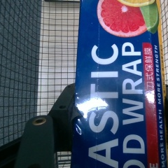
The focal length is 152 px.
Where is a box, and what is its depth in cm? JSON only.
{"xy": [118, 91], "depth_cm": 8.0}
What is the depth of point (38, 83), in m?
0.324
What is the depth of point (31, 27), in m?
0.292
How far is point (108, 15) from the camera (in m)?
0.089
